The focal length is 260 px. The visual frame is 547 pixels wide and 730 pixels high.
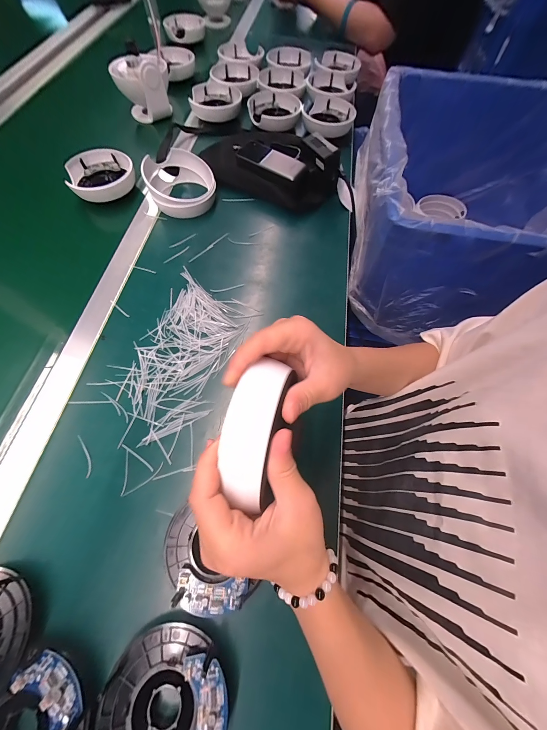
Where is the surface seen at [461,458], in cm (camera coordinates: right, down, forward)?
(14.7, 7.3, 20.1)

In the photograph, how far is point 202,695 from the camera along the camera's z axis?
205 millimetres

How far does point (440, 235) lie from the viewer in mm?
321

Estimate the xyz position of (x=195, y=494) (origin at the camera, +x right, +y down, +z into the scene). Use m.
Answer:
(-0.042, 0.069, 0.136)

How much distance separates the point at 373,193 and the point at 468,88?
0.43 metres

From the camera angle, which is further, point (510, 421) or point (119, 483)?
point (119, 483)

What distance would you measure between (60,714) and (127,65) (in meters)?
0.95

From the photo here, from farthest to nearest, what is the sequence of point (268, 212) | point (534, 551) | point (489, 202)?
point (489, 202) > point (268, 212) > point (534, 551)

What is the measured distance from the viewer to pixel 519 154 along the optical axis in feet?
1.84

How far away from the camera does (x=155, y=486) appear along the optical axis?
0.940 ft

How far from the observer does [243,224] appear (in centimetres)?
47.7

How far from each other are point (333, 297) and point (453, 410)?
9.63 inches

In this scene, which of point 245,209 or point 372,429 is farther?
point 245,209

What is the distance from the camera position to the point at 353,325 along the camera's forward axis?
1.830ft

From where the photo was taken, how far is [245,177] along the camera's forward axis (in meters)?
0.48

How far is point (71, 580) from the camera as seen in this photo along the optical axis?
0.818 ft

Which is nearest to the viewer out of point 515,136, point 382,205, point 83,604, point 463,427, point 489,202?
point 463,427

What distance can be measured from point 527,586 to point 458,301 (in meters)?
0.37

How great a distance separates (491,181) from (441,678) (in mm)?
878

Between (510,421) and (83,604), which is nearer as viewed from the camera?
(510,421)

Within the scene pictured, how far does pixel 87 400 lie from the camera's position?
323mm

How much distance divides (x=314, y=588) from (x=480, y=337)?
0.834 feet

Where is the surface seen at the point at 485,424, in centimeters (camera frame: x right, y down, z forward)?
(15.9, 4.5, 19.2)
